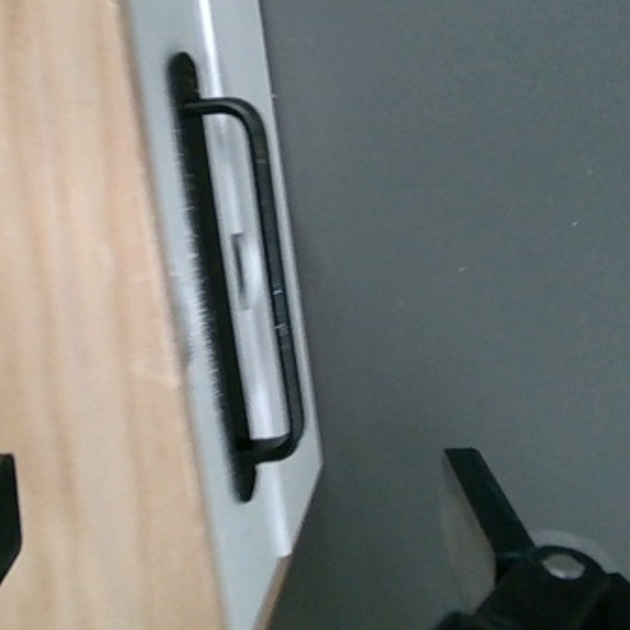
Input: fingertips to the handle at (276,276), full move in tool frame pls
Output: Right: 1.0 cm / up: 2.6 cm / forward: 15.1 cm
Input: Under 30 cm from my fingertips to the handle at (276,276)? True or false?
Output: True
